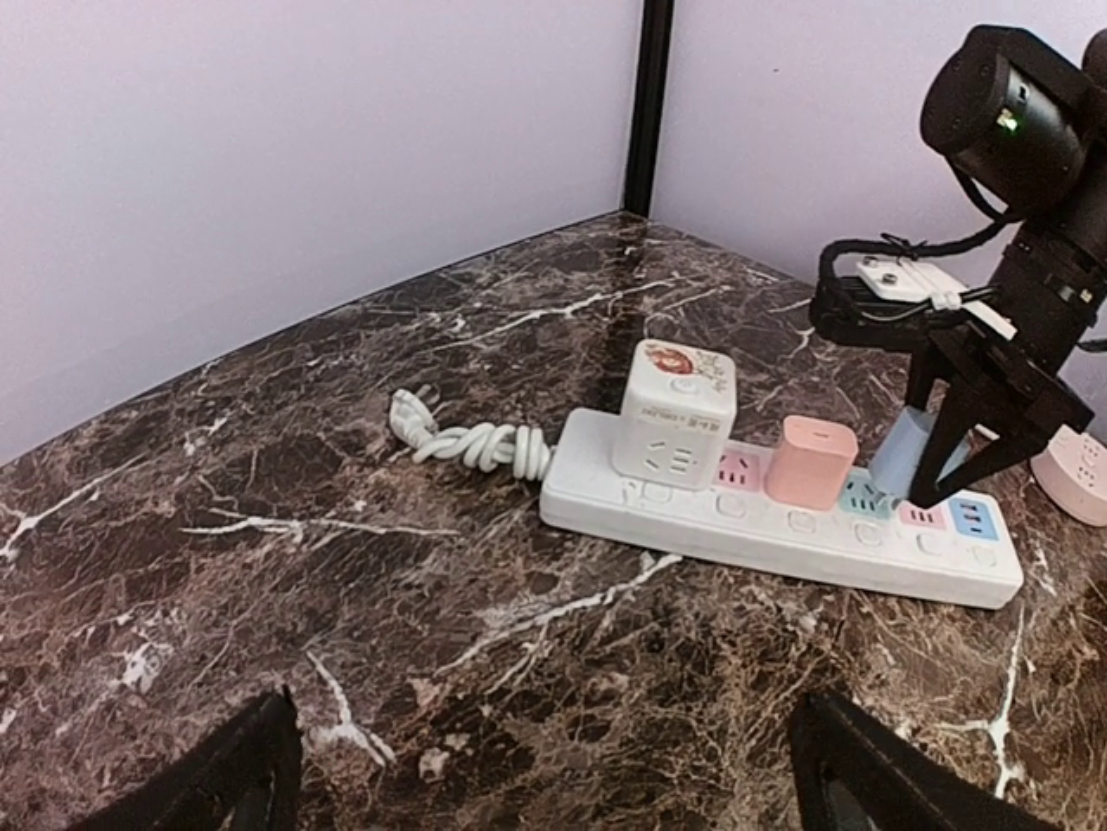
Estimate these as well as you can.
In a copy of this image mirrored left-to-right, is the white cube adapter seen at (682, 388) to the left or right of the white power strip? right
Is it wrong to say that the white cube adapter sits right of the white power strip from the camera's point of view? yes
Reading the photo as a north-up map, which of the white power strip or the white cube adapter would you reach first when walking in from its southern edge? the white power strip
